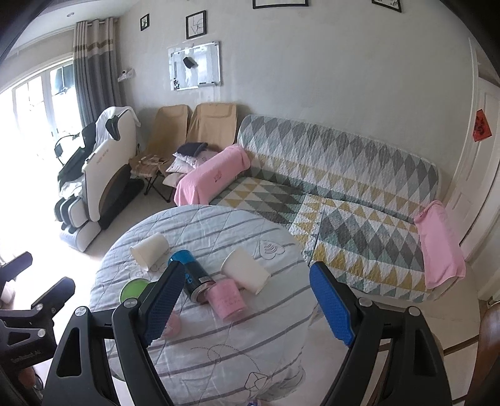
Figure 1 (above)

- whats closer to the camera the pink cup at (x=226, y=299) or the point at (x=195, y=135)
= pink cup at (x=226, y=299)
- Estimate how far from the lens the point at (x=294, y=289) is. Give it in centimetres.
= 38.8
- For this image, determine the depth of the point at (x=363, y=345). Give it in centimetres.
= 4.9
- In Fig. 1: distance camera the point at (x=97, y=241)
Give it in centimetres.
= 140.9
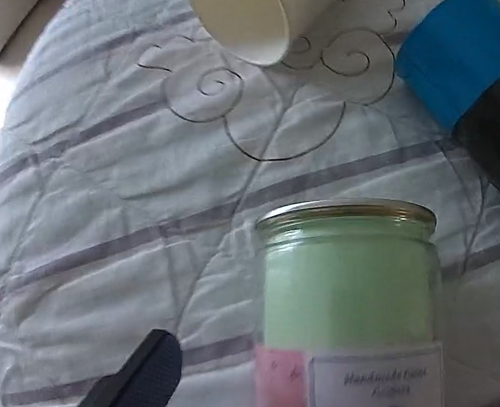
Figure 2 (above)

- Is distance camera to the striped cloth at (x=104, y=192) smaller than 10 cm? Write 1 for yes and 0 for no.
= 0
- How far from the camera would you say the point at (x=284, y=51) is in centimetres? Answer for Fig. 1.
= 100.7
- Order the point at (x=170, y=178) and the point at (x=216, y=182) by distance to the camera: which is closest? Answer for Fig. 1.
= point at (x=216, y=182)
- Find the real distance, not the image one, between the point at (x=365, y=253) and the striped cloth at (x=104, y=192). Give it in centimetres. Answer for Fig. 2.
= 14.1
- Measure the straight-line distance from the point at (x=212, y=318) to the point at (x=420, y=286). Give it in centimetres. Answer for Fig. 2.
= 9.3
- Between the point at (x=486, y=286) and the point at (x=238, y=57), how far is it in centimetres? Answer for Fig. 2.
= 17.2
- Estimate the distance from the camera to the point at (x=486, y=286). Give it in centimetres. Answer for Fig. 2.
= 15.6
